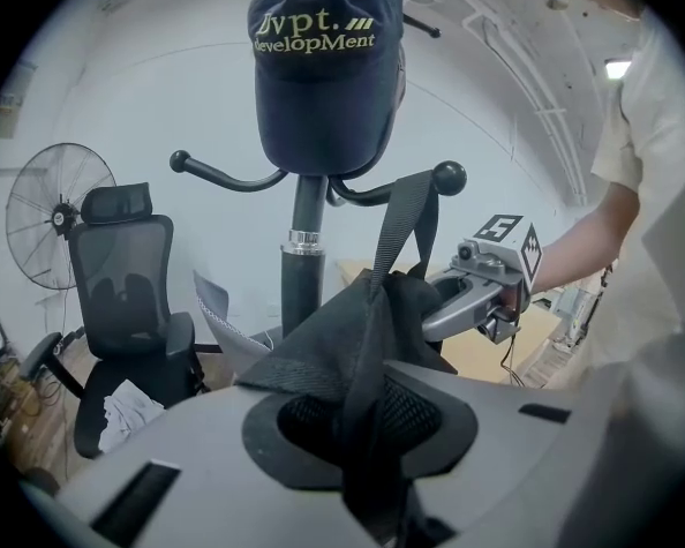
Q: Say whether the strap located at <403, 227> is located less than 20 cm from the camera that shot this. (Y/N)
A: Y
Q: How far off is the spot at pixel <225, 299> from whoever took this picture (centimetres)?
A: 68.2 cm
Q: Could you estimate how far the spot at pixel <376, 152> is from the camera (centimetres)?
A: 14.4 cm
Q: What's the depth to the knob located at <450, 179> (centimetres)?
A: 9.0 cm
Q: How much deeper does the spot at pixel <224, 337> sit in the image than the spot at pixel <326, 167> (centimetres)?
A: 23.0 cm
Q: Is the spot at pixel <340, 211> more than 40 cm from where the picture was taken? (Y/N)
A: Y
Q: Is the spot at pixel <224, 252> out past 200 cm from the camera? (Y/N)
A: N
